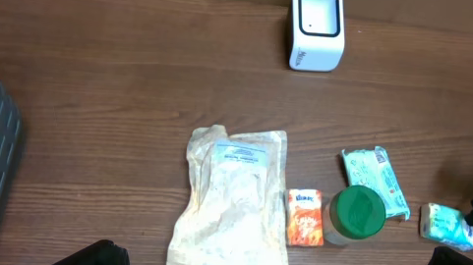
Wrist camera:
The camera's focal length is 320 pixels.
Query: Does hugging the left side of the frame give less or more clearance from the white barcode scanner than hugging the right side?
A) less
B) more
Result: B
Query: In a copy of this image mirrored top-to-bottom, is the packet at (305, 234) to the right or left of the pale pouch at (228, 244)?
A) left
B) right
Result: B
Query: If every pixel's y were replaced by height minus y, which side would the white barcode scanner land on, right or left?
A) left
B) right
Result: B
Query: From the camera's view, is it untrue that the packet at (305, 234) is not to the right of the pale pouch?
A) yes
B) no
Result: A
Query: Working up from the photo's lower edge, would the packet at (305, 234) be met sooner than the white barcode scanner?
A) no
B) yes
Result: B
